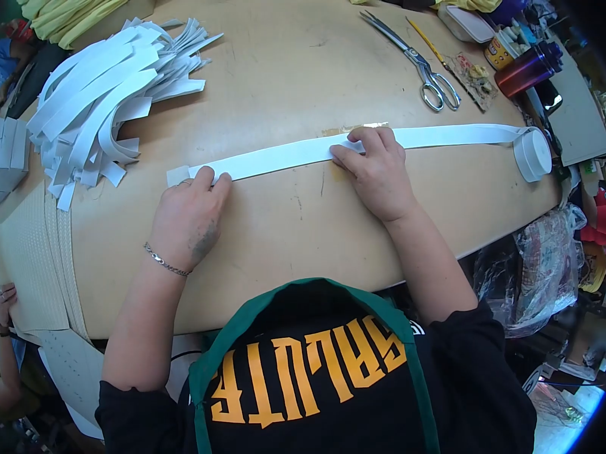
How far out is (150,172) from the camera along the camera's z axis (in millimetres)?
272

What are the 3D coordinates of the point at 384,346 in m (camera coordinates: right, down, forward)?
(0.077, 0.109, 0.186)

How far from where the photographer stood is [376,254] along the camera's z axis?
0.977 feet

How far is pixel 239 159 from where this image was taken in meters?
0.283

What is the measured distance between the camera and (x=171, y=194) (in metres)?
0.206

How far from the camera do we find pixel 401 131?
11.62 inches

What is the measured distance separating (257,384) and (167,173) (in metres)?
0.278

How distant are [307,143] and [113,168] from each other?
0.965 feet

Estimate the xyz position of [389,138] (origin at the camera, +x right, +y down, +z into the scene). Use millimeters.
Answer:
(100, -101, 242)

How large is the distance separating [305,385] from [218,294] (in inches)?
6.28

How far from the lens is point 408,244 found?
0.828ft

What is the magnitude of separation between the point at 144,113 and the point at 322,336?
1.096 ft

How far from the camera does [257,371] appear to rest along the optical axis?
177 mm

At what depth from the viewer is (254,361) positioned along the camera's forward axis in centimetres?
18.4

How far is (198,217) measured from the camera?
0.209m

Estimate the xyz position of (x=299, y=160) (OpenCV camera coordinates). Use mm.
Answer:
(-4, -85, 289)
